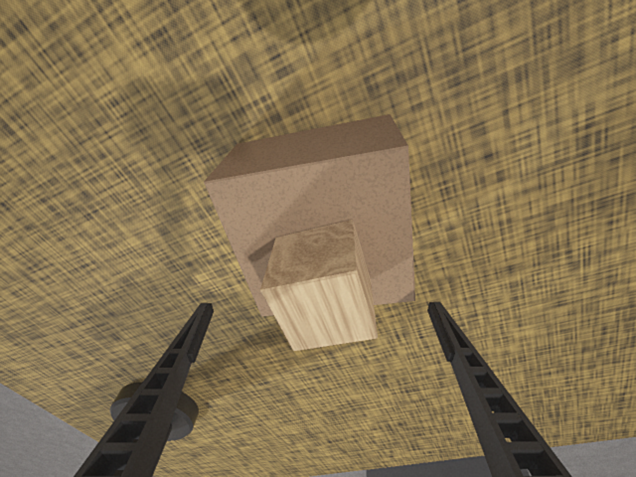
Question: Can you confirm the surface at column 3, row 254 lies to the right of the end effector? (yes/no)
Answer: no

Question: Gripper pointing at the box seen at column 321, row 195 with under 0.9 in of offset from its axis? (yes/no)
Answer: no

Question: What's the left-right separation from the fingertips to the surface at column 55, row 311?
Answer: left by 9.2 in

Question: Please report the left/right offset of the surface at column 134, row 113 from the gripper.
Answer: left by 4.2 in

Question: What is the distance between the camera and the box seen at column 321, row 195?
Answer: 5.5 in

